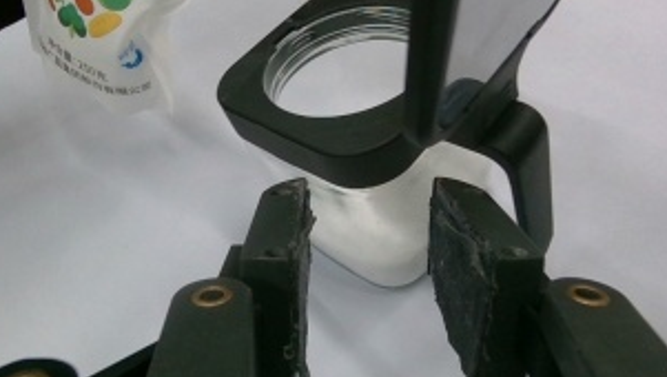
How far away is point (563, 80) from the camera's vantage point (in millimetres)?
237

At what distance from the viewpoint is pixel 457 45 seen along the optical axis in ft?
0.261

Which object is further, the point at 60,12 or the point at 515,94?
the point at 60,12

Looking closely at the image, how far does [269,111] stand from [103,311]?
136 mm

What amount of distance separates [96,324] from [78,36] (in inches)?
5.05

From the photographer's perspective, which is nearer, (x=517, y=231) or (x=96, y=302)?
(x=517, y=231)

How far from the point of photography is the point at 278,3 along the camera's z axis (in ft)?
1.176

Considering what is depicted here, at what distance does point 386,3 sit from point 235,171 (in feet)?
0.404

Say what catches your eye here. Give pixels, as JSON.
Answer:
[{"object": "clear black-rimmed square jar", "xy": [340, 116]}]

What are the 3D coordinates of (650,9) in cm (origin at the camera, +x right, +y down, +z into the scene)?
(16.8, -9.5, 25.4)

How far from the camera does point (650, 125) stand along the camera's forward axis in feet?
0.682

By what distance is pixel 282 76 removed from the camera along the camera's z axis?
171mm

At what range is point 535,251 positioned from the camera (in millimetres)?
73

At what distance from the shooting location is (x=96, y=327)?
21.2 centimetres

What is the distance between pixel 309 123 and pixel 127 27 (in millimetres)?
113

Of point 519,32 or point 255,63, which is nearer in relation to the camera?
point 519,32

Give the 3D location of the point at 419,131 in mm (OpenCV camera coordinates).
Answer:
(17, -11, 95)

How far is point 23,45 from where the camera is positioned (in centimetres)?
42.3
